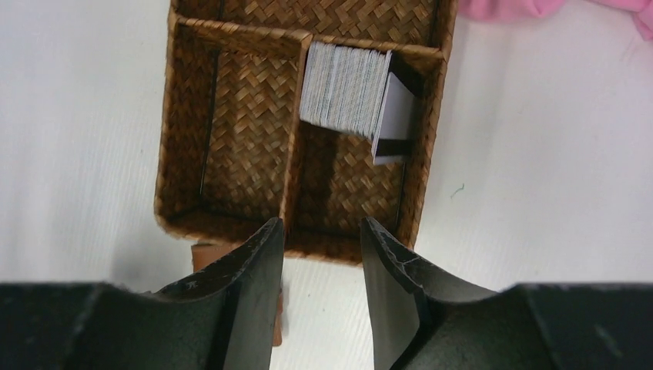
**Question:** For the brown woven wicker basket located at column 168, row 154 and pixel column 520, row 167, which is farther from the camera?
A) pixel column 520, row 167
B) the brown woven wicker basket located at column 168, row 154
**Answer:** A) pixel column 520, row 167

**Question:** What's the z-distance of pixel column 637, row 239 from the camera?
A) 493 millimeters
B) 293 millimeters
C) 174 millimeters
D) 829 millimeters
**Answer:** B) 293 millimeters

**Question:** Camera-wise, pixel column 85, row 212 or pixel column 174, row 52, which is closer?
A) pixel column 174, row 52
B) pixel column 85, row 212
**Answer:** A) pixel column 174, row 52

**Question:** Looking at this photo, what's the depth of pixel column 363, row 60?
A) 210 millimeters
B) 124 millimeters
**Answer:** A) 210 millimeters

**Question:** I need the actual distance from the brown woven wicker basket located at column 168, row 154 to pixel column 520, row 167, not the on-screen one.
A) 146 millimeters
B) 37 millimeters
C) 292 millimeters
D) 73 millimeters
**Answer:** C) 292 millimeters

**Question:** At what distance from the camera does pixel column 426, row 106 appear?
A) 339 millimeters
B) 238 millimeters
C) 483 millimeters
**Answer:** B) 238 millimeters

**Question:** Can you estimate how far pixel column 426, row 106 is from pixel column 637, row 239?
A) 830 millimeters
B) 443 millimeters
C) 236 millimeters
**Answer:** C) 236 millimeters

